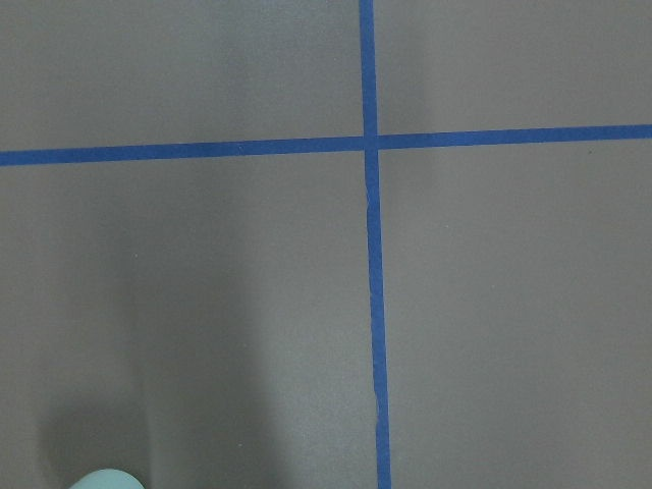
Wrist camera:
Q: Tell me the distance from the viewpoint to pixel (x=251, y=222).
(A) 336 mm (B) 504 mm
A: A
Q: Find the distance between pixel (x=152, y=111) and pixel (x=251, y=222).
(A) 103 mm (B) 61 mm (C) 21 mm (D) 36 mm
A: A
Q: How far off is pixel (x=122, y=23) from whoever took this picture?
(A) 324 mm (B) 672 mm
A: A
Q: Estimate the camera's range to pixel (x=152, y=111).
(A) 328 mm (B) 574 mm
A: A
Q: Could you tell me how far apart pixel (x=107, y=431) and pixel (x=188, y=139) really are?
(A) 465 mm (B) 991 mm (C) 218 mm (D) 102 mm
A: C
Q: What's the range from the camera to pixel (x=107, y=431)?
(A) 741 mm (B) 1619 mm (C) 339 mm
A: C
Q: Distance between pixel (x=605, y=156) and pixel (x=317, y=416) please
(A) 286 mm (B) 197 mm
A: A
